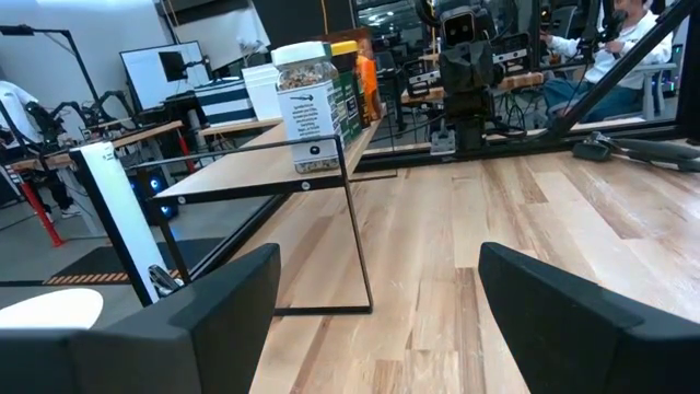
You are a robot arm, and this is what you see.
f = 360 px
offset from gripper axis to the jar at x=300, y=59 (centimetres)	5.4 left, then 6.5 up
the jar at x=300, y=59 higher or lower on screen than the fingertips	higher
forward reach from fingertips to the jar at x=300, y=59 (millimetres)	214
